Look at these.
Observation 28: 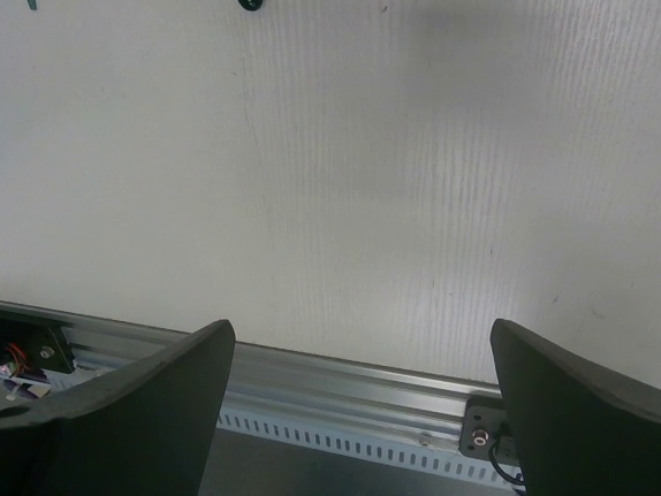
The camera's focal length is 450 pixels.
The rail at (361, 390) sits 395 mm from the camera.
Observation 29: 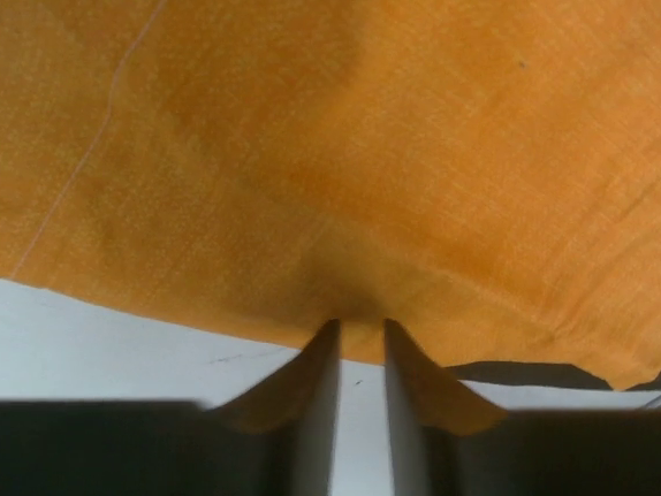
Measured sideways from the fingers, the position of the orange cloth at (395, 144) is 10 mm to the right.
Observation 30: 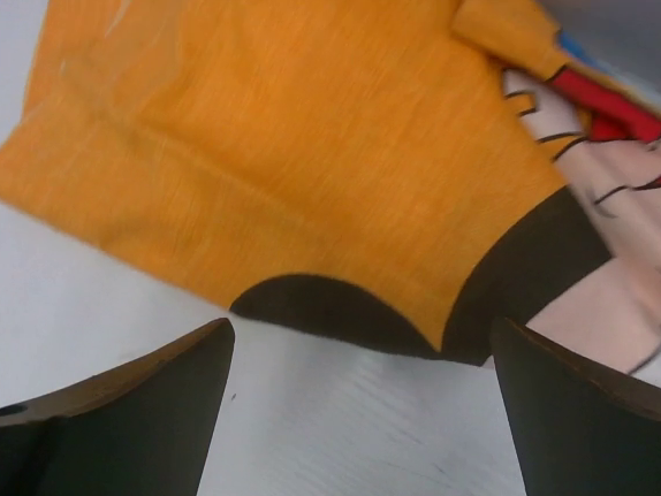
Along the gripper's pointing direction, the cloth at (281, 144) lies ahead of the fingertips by 110 mm.
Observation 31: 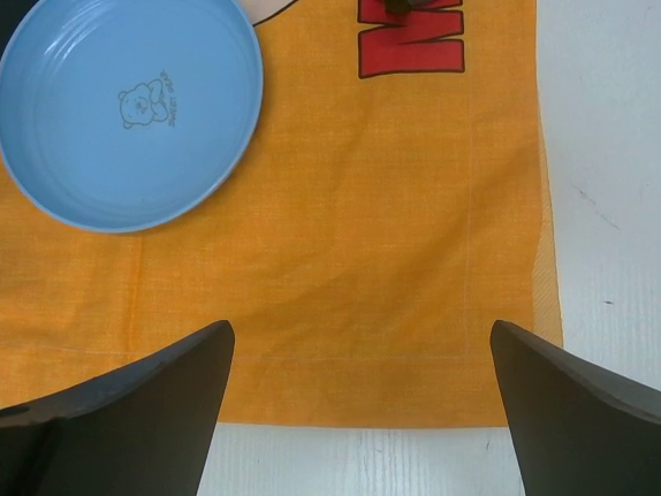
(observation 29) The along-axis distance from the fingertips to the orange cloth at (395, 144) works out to 19 mm.
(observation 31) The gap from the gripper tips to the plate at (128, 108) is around 288 mm.
